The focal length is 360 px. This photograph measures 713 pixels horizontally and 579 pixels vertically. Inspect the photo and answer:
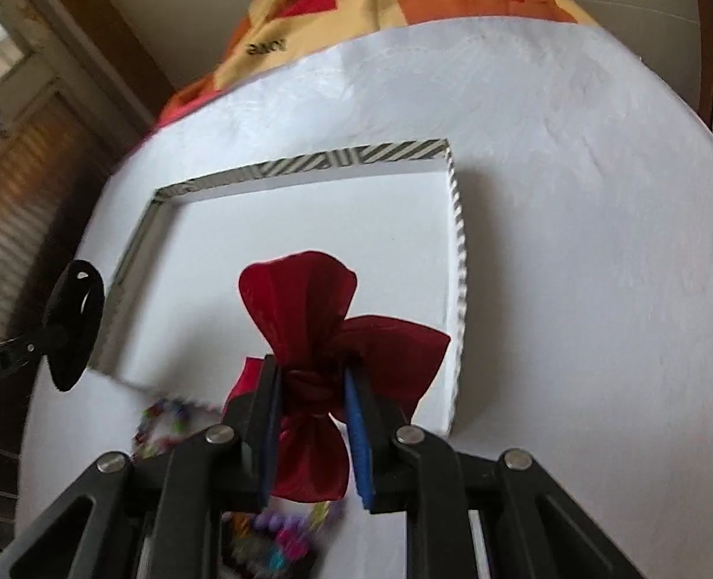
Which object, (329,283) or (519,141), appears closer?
(329,283)

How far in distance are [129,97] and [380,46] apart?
0.598m

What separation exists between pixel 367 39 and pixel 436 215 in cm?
22.9

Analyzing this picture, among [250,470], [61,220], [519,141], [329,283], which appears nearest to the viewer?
[250,470]

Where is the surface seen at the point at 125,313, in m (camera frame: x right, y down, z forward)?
(-0.240, 0.028, 0.317)

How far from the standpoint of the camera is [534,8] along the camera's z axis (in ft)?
0.988

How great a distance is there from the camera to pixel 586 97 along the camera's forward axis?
277 millimetres

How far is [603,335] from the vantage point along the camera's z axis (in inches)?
7.90

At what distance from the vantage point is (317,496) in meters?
0.111

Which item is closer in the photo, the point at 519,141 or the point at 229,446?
the point at 229,446

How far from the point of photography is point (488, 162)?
291 mm

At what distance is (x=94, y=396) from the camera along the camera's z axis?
0.284 m

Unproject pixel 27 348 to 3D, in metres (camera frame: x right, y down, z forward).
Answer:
(-0.219, 0.044, 0.161)

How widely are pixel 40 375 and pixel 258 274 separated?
1.467 ft

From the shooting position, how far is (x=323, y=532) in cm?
18.9

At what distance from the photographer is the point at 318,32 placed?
0.354 meters

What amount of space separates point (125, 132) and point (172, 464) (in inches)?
31.73

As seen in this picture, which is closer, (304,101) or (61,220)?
(304,101)

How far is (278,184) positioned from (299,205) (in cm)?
4.0

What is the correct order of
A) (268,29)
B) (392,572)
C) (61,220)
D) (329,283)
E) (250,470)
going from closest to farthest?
(250,470), (329,283), (392,572), (268,29), (61,220)

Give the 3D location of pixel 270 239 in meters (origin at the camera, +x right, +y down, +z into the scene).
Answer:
(-0.078, -0.046, 0.316)

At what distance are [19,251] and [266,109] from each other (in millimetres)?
465

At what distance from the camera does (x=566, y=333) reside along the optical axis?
21.0cm
